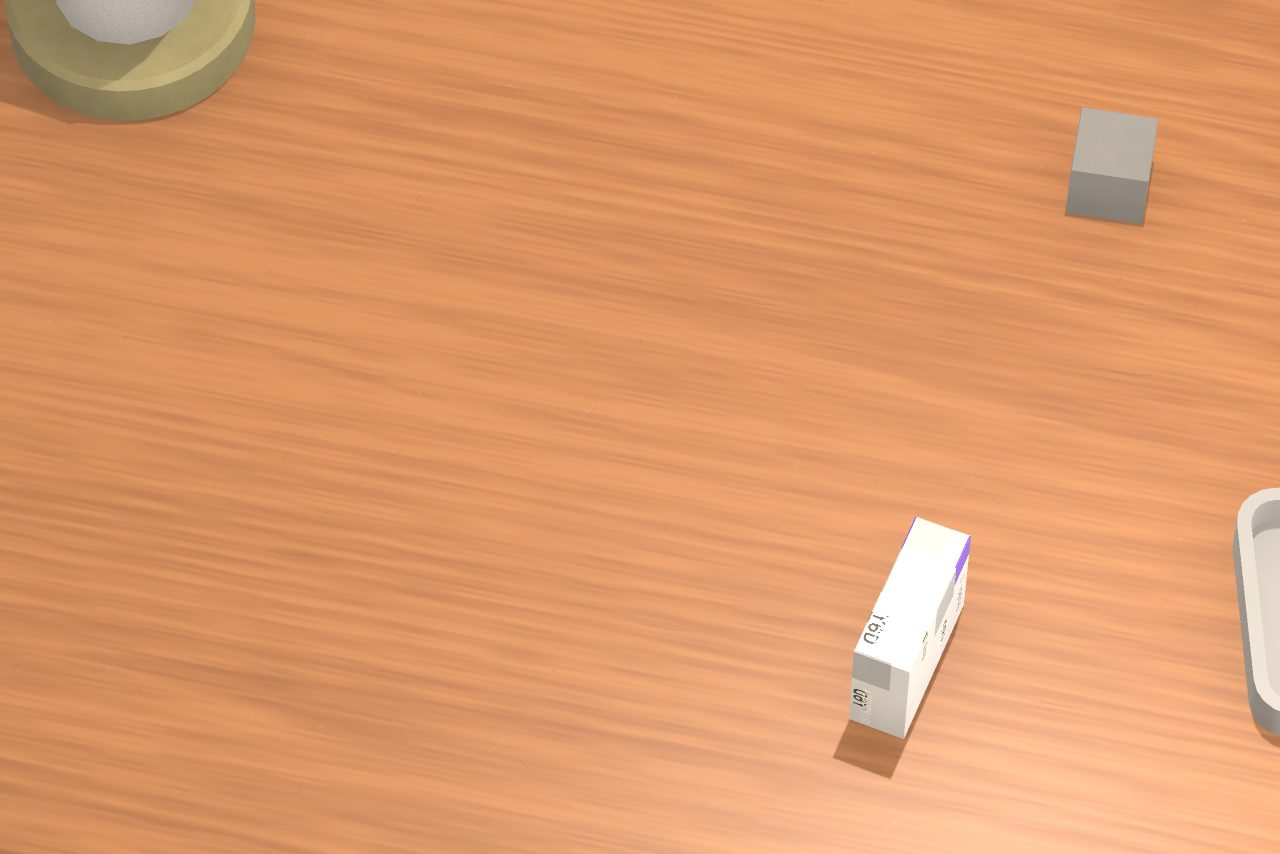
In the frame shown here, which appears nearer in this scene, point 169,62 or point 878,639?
point 878,639

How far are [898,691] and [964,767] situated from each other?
6.0 centimetres

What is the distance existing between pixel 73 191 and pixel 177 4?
0.369 ft

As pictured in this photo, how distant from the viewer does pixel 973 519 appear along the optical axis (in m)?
2.531

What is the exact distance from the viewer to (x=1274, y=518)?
2.524 meters

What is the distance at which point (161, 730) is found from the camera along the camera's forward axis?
2.470 metres

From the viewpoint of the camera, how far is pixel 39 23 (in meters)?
2.651

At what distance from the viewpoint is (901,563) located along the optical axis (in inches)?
95.94

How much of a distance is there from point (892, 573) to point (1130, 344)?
230mm

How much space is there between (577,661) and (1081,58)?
45.3cm

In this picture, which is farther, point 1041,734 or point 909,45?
point 909,45

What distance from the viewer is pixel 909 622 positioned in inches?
95.27

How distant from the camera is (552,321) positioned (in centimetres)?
259.4

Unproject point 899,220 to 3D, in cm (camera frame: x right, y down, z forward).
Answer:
(13.6, -10.8, 262.5)

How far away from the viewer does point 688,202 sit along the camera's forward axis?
2632mm

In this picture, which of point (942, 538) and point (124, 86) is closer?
point (942, 538)

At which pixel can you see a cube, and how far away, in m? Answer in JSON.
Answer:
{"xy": [1111, 165], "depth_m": 2.594}

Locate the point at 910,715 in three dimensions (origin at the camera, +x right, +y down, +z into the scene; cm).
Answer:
(13.3, 14.1, 245.9)
